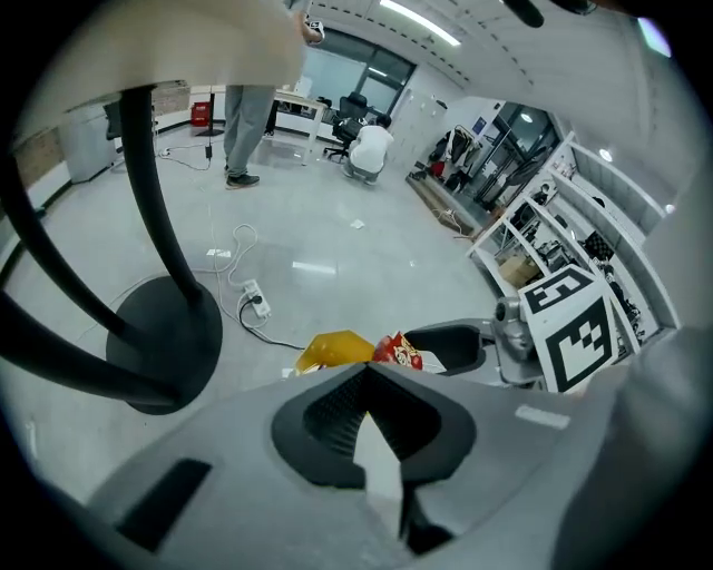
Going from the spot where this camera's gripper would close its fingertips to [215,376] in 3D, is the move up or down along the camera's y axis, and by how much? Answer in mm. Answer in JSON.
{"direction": "down", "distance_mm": 276}

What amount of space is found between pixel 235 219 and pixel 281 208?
33.6cm

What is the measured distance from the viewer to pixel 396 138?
2.897m

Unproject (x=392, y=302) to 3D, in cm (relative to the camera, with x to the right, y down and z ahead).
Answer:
(18.4, 11.3, 97.8)

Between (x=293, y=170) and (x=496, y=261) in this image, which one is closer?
(x=293, y=170)

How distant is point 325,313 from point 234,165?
4.116 feet

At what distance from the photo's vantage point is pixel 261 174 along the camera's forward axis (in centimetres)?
130.7

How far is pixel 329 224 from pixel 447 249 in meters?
1.352

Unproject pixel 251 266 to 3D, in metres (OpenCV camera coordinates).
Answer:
(-0.546, -0.082, 0.747)

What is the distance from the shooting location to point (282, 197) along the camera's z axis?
1.192 metres

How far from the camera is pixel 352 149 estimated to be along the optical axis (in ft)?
5.934

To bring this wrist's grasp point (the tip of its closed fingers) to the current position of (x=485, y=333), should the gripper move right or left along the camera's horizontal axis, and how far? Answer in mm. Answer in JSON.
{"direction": "right", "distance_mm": 125}

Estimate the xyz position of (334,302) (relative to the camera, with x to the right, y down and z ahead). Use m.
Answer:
(-0.132, 0.095, 0.824)

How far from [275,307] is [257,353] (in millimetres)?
207

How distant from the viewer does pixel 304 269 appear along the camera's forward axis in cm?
86.7

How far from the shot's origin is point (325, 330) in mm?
719

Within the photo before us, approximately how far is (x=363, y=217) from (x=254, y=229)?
918 millimetres

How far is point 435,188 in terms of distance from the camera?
305.0cm

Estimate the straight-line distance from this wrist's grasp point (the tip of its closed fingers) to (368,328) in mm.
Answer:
718

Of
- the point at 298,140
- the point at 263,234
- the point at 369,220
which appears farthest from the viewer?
the point at 298,140

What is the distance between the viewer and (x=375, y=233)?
1.373m

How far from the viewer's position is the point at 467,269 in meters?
1.718

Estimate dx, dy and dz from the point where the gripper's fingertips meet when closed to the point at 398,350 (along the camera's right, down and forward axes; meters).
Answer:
(0.036, 0.027, 0.080)

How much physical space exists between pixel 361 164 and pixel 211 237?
1770 millimetres

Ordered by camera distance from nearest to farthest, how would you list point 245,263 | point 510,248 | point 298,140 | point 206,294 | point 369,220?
point 206,294, point 245,263, point 369,220, point 510,248, point 298,140

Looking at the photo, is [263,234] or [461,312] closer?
[263,234]

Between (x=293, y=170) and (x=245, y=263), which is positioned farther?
(x=293, y=170)
